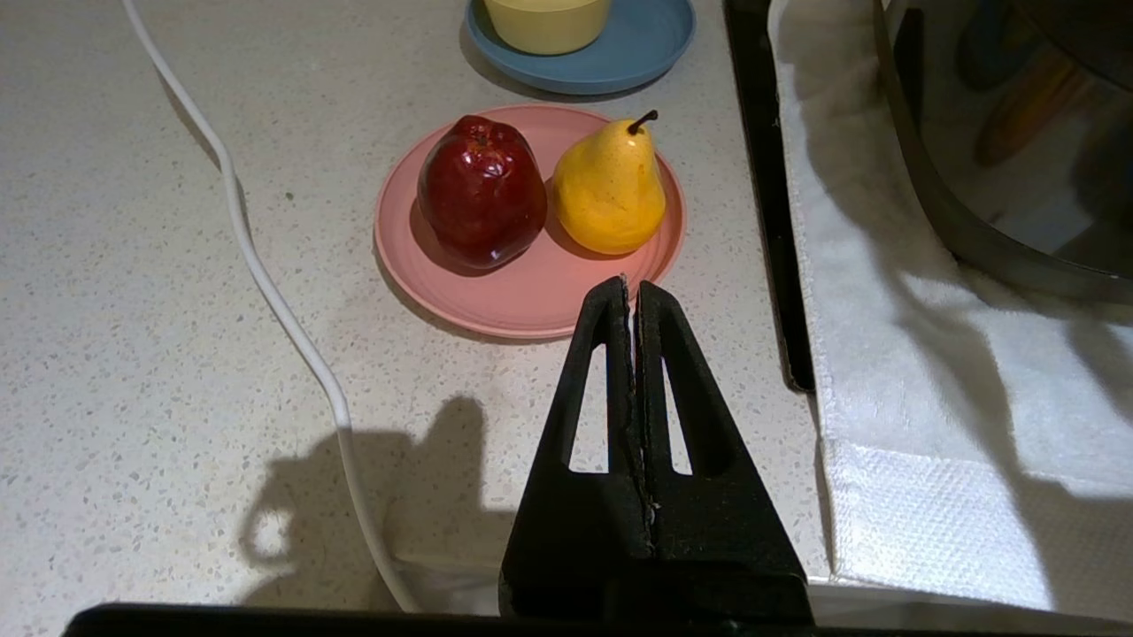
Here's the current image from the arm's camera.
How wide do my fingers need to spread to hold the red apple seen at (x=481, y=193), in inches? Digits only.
2.5
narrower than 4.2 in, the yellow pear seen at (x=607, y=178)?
Yes
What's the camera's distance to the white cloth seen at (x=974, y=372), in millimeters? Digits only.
314
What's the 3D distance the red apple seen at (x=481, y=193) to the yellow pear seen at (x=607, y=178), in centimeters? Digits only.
7.0
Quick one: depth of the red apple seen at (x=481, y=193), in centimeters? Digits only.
28.8
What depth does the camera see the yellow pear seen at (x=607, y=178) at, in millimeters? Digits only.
311
